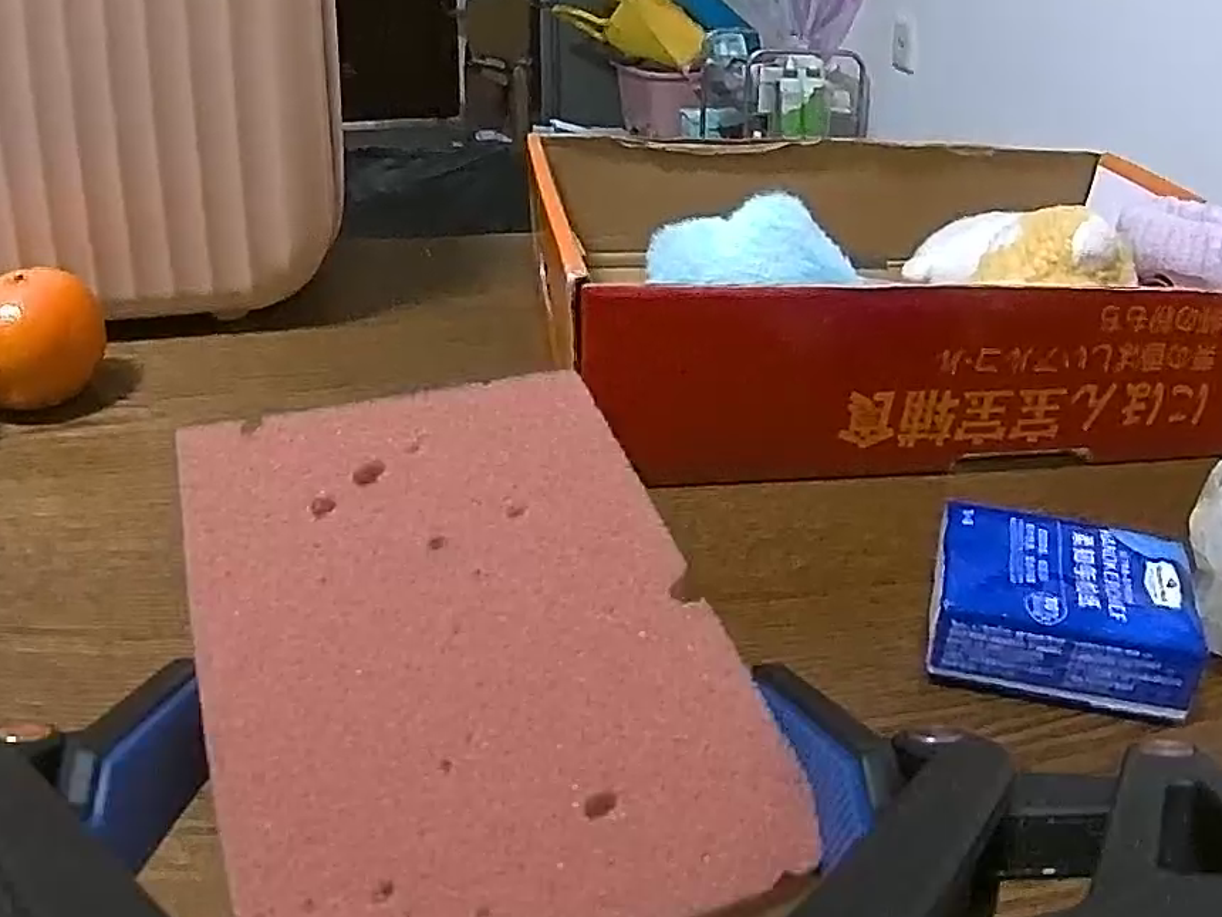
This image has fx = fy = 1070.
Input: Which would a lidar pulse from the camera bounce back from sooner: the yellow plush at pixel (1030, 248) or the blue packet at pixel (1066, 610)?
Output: the blue packet
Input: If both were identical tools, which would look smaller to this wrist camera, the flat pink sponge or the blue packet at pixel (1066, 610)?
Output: the blue packet
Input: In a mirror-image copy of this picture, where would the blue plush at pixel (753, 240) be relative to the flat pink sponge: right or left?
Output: left
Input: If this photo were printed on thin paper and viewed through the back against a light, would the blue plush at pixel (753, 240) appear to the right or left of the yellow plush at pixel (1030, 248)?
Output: right
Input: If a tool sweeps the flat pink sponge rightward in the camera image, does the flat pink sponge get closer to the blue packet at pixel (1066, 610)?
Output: yes
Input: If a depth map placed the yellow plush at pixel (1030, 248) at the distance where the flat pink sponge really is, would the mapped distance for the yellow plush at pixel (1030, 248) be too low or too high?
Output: too low
